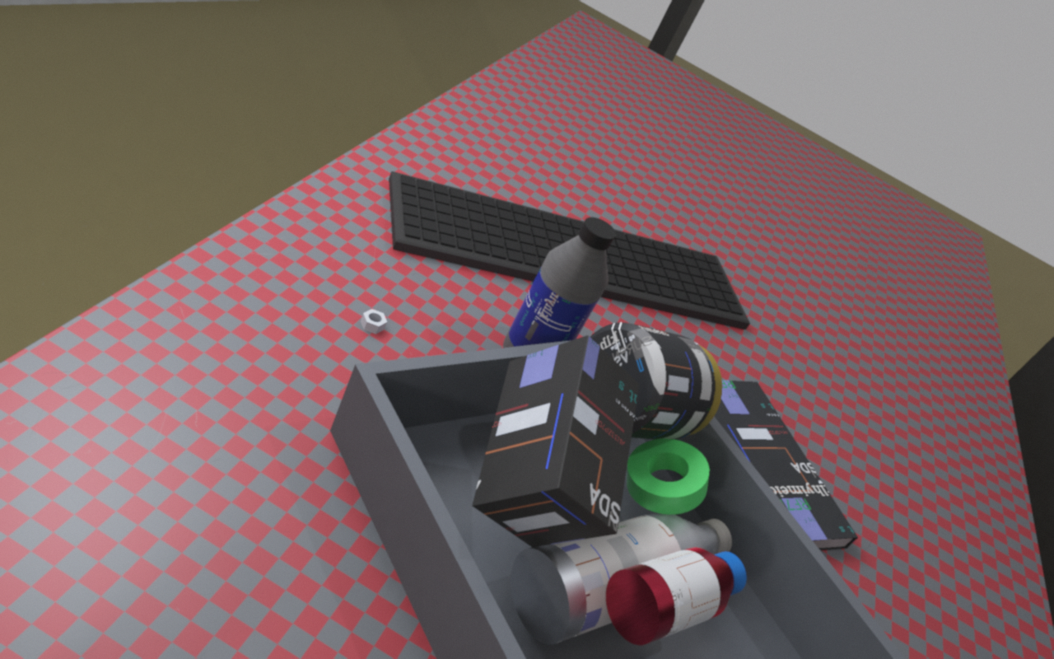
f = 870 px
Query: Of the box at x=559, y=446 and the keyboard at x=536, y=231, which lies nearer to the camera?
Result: the box
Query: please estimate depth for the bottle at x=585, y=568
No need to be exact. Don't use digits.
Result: five hundred eighty-nine millimetres
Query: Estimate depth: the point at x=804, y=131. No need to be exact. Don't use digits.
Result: four thousand six hundred eighty-two millimetres
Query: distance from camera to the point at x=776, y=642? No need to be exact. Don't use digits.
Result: six hundred ninety-five millimetres
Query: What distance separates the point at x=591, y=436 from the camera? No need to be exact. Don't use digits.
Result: five hundred seventy-one millimetres
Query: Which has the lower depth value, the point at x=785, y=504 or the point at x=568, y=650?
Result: the point at x=568, y=650
